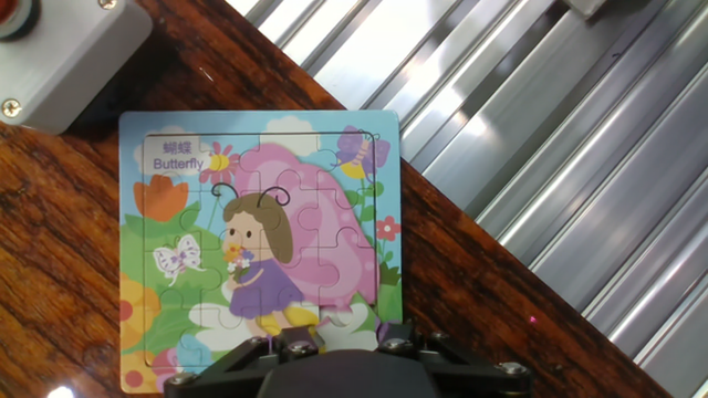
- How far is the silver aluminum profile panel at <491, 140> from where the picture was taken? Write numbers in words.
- two hundred seventy-six millimetres
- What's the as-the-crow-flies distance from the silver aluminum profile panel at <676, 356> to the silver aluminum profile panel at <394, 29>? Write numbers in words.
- two hundred thirty-eight millimetres
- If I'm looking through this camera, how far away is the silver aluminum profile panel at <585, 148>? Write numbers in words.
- two hundred seventy-seven millimetres
